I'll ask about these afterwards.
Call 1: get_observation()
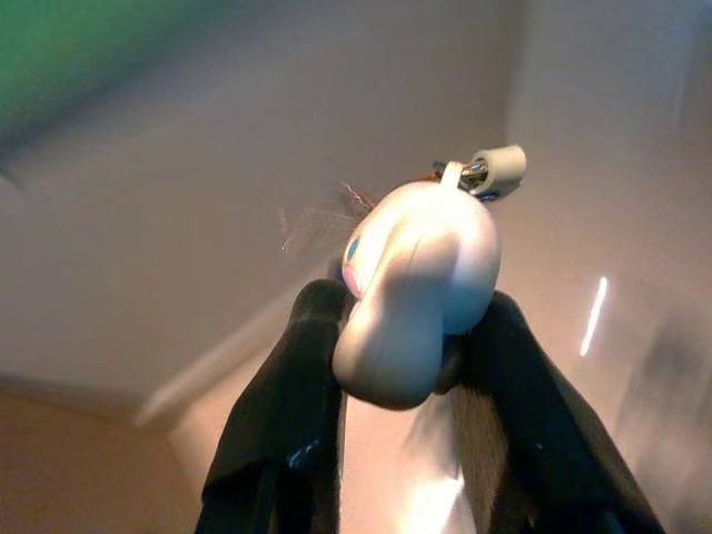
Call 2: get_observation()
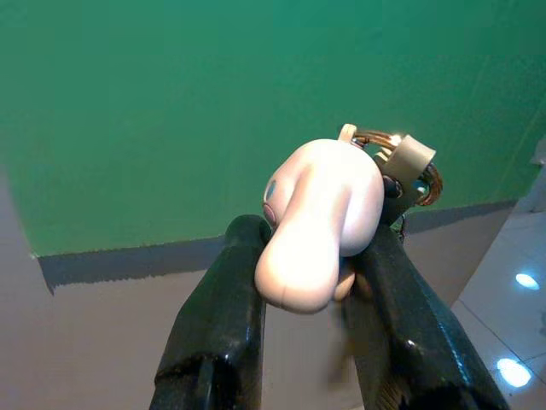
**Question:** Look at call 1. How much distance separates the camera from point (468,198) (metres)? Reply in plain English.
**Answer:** Close to 0.078m.

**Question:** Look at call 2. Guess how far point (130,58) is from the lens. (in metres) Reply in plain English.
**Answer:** The camera is 0.227m from point (130,58).

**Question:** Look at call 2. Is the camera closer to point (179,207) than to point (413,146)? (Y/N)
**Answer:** N

